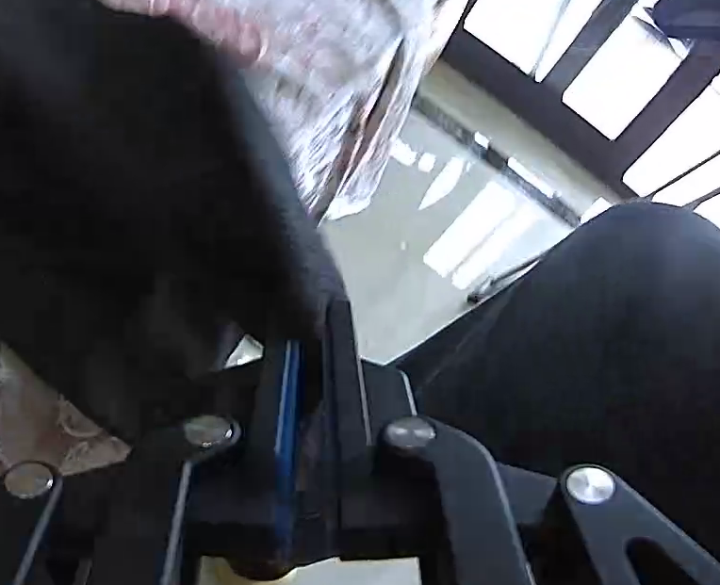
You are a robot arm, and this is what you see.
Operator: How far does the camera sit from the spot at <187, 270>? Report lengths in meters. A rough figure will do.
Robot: 0.14 meters
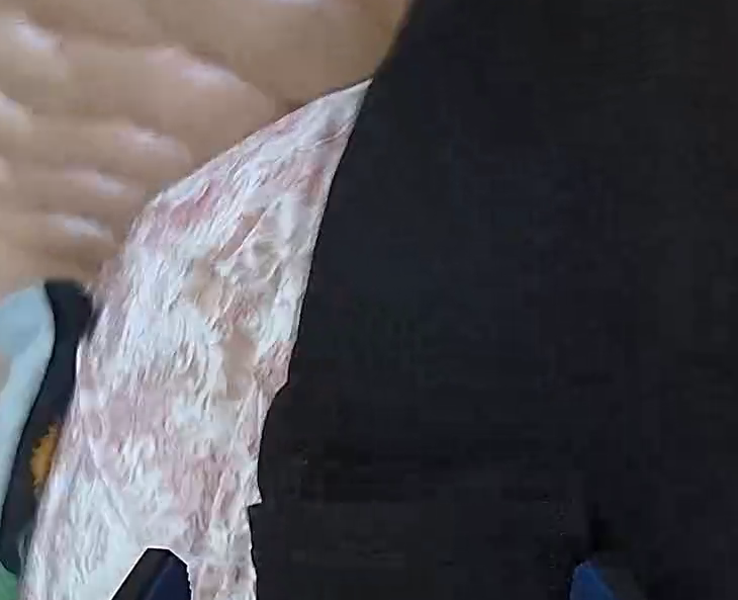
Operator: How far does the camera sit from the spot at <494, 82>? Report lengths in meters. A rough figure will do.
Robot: 0.20 meters
